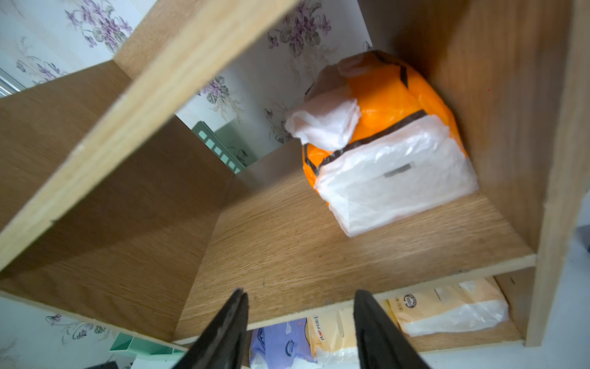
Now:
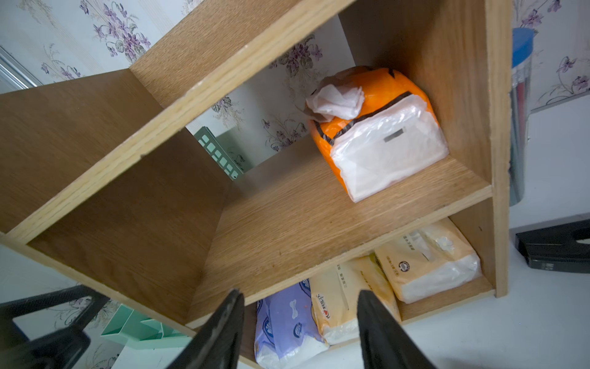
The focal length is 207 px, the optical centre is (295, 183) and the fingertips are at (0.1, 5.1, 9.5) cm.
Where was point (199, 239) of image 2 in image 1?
[192, 246]
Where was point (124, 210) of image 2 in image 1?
[103, 228]
